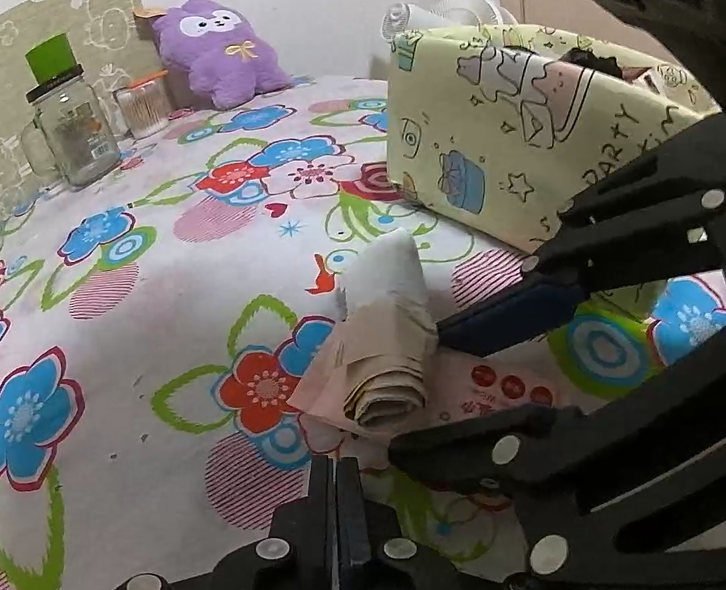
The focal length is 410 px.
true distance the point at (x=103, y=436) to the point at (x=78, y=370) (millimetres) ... 52
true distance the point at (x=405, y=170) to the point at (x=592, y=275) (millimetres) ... 128
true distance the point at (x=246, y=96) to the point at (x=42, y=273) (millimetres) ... 348
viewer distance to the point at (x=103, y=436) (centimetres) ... 14.1
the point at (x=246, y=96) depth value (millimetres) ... 483
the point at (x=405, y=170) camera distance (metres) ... 0.214
